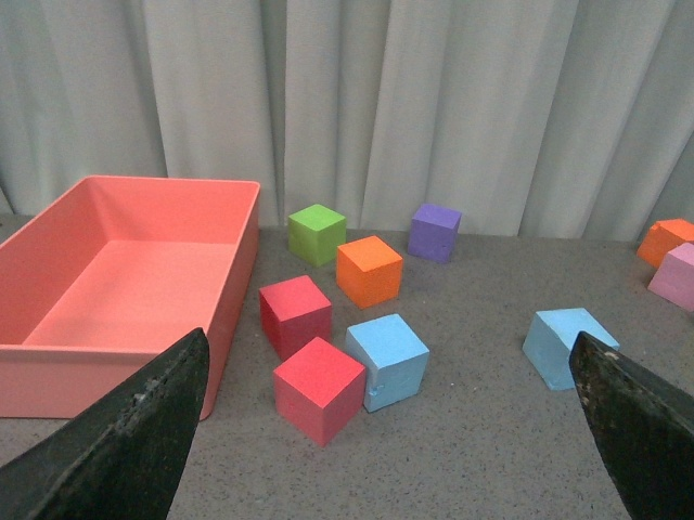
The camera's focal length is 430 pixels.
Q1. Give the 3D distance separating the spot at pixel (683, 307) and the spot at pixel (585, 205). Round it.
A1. approx. 20 cm

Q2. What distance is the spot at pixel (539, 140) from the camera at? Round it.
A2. approx. 64 cm

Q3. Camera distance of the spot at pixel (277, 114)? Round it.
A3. approx. 63 cm

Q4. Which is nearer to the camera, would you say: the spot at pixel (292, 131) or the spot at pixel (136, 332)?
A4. the spot at pixel (136, 332)

